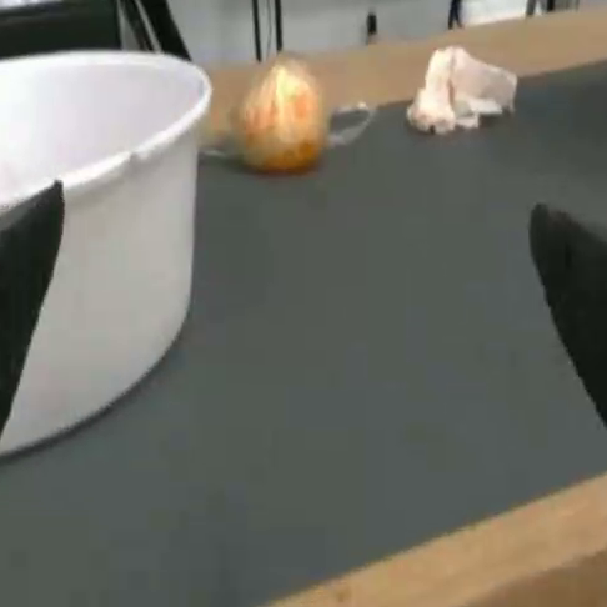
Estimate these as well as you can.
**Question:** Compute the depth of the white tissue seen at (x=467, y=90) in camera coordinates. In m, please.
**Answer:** 0.553 meters or so.

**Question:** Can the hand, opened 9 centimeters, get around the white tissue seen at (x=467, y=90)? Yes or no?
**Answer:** Yes.

